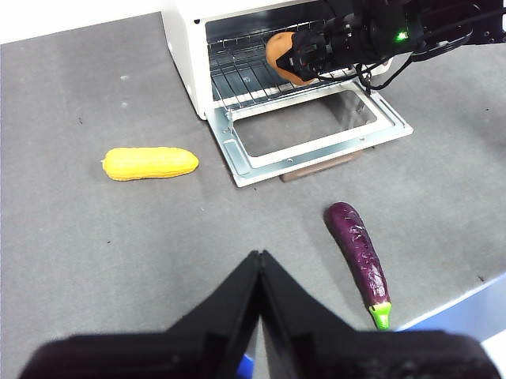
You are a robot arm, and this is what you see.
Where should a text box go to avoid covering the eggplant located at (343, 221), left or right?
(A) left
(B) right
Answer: A
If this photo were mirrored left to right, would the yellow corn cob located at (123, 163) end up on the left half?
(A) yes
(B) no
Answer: B
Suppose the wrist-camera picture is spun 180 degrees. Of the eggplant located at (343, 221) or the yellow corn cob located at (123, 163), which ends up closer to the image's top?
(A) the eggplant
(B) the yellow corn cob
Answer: A
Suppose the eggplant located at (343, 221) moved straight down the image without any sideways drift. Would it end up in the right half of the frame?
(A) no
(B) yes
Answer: B
